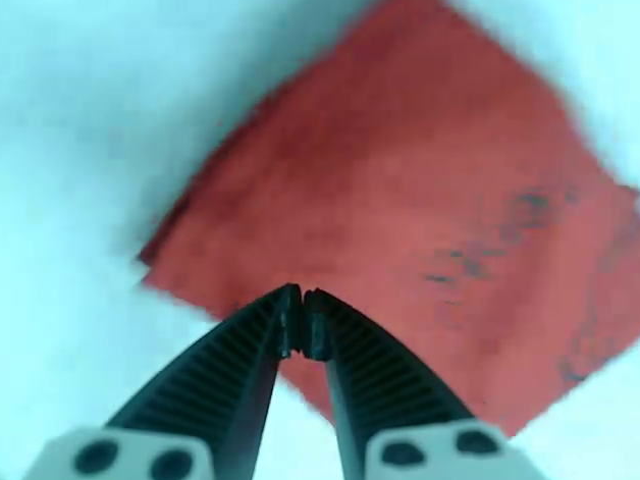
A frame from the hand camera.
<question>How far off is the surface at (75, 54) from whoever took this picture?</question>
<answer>0.156 m</answer>
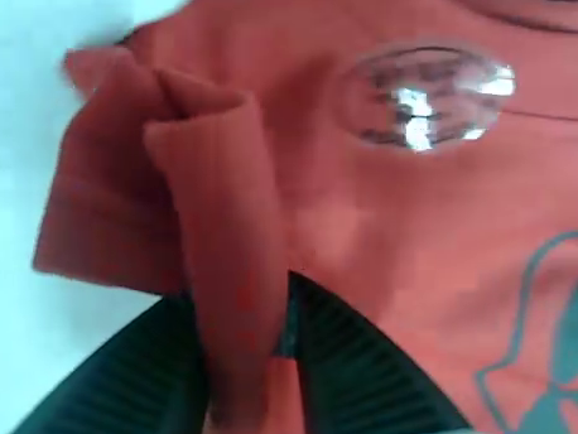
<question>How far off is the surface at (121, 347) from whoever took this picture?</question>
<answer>0.103 m</answer>
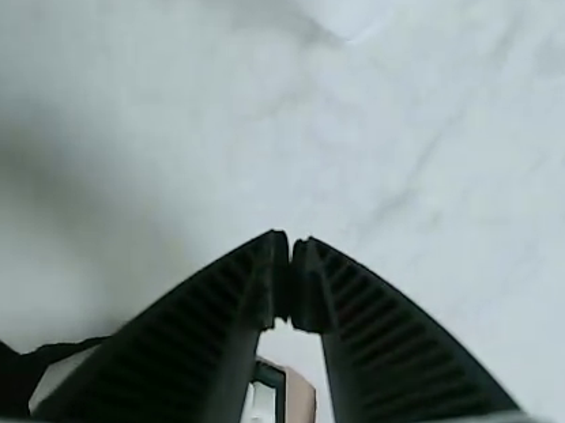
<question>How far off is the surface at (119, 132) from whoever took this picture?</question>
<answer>0.215 m</answer>
